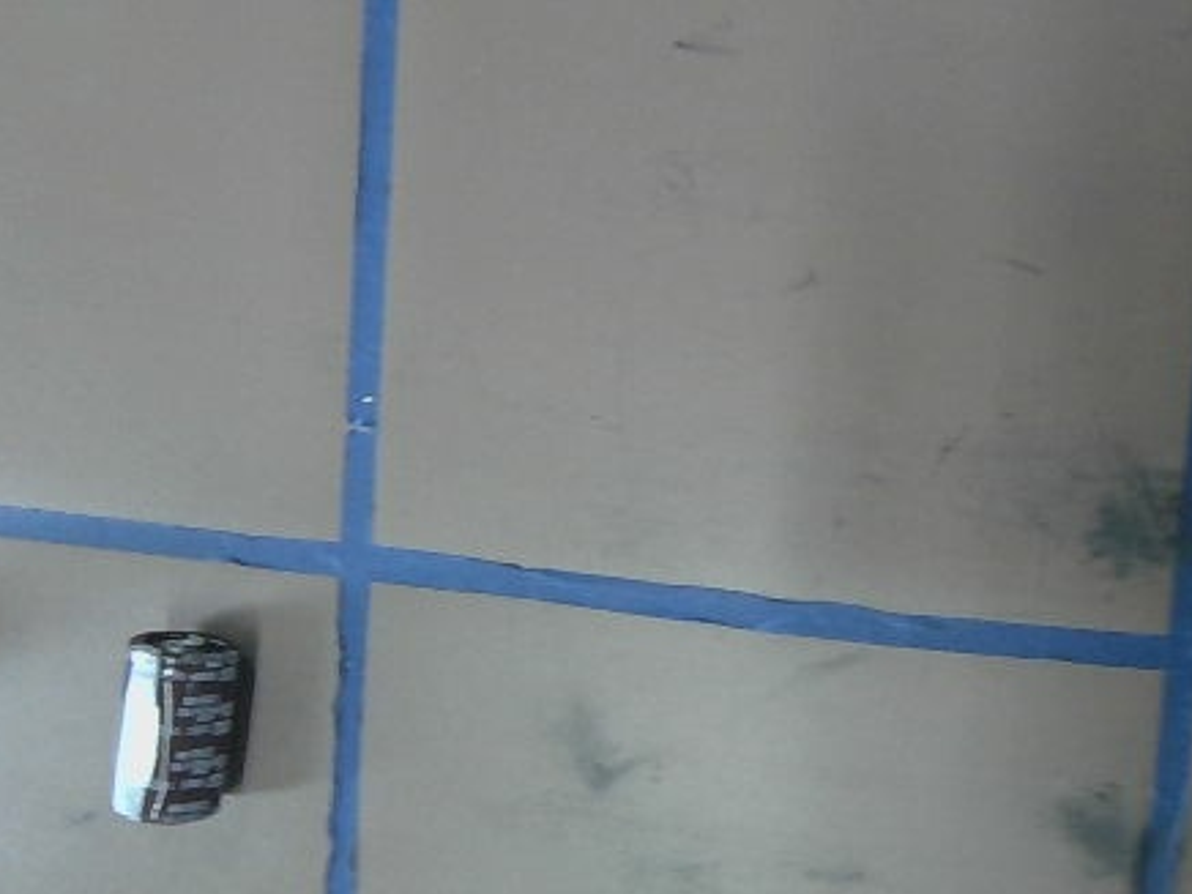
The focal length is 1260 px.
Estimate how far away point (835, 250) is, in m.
0.35
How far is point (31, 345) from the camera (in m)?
0.38
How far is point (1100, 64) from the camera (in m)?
0.34
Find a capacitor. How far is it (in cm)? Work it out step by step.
Position in the image: (192, 682)
Edges: (173, 822), (193, 631)
Size in the image = sqrt((193 - 173)^2 + (822 - 631)^2) = 192 px
Actual size: about 5.5 cm
Distance from the camera = focal length * actual size / size in the image = 1260 * 5.5 / 192 = 36.1 cm
